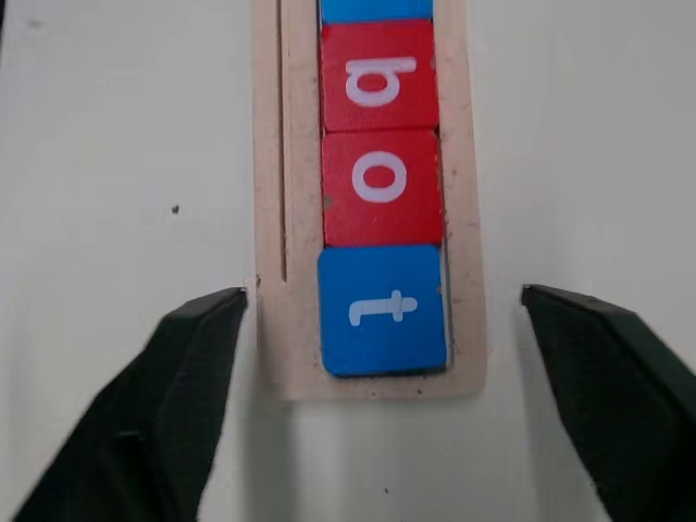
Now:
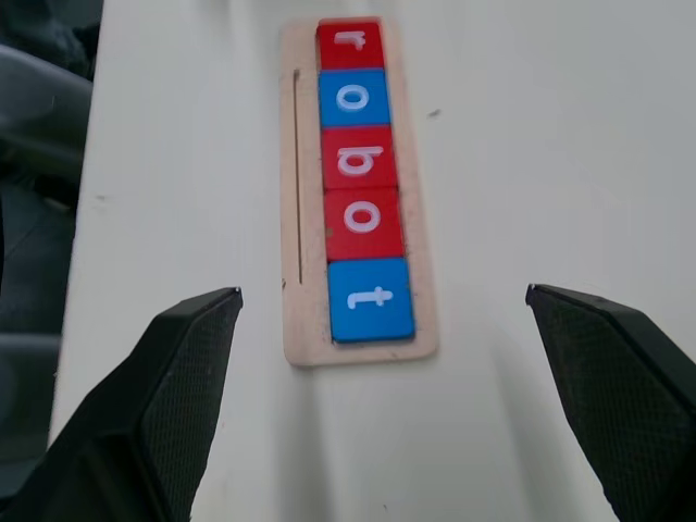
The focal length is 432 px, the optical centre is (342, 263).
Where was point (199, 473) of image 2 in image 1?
on the gripper
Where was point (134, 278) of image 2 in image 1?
[92, 192]
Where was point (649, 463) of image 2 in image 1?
on the gripper
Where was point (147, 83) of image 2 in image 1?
out of view
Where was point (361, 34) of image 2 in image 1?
out of view
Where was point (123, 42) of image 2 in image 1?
out of view
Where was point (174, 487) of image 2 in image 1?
on the gripper
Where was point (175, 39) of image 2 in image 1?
out of view
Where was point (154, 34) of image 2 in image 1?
out of view
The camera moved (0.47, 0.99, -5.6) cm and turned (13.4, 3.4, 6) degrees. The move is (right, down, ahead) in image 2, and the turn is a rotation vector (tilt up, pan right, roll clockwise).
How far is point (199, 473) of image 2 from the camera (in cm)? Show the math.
In image 1: it moves with the camera, so can't triangulate
Depth by eye ≈ 7.7 cm
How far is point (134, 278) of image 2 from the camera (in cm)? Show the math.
In image 1: (92, 192)
Lens distortion: small
Corrected for the turn = (92, 192) rotated by (-13.4, -3.4, -6) degrees = (57, 322)
Parallax in x = 57 − 134 = -77 px
Pixels from centre = 57 − 342 = -285 px
Depth = (focal length × move right − pixels from centre × move ahead) ÷ parallax = (432 × 0.47 − (-285) × (-5.6)) ÷ (-77) = (203.04 − 1596) ÷ (-77) = -1392.96 ÷ (-77) = 18.1 cm
